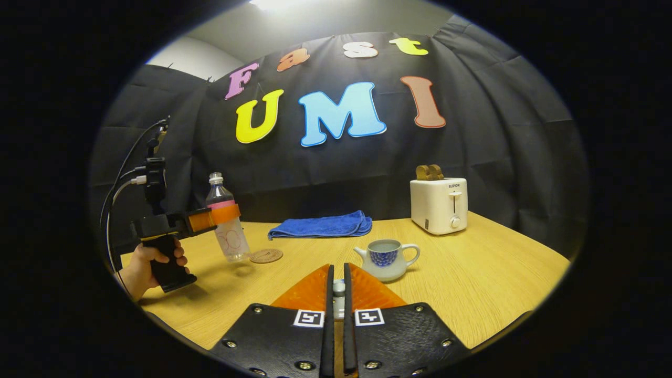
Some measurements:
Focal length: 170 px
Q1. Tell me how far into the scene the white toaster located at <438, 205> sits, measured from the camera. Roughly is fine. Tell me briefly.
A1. 0.38 metres, roughly.

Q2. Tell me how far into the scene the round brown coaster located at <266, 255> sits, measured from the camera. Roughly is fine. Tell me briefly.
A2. 0.38 metres, roughly.

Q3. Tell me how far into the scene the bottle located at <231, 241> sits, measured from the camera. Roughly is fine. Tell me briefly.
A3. 0.27 metres, roughly.

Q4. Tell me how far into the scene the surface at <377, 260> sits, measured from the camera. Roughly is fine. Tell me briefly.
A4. 0.24 metres, roughly.

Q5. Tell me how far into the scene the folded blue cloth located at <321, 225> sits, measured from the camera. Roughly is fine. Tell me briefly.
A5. 0.58 metres, roughly.

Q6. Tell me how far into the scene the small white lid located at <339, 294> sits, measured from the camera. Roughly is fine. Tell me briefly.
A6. 0.09 metres, roughly.

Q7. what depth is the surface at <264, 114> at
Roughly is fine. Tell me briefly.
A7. About 0.68 metres from the camera.

